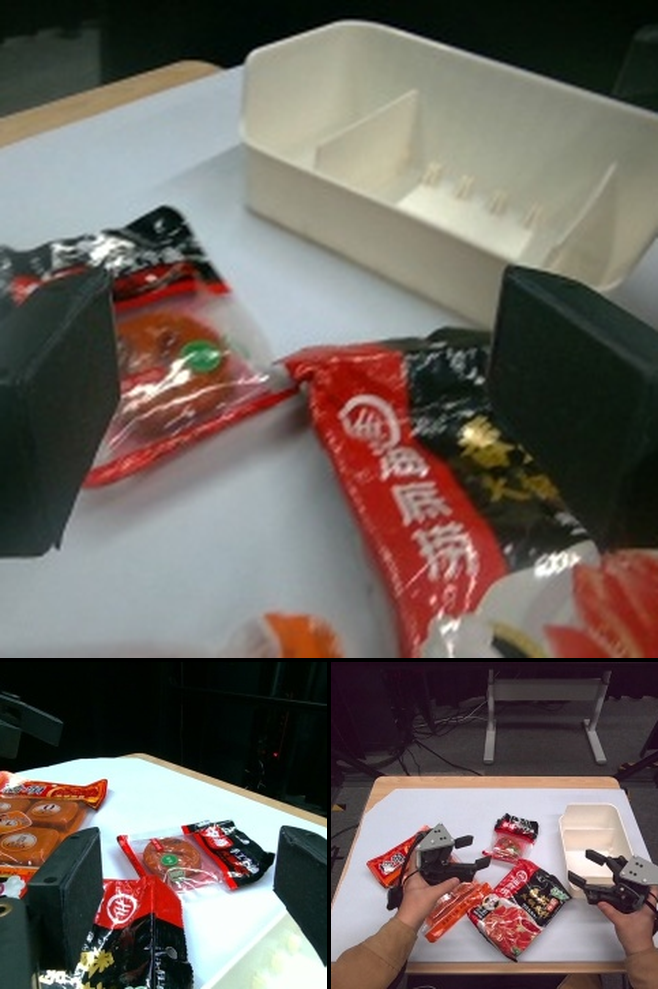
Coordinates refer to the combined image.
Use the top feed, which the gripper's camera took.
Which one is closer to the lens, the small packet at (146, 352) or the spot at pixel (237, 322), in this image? small packet at (146, 352)
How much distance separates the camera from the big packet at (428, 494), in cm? 21.4
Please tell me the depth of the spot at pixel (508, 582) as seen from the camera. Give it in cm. 19.2
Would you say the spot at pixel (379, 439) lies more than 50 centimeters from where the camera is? No.
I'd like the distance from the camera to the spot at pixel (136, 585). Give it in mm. 198
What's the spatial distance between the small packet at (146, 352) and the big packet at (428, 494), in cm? 12.7
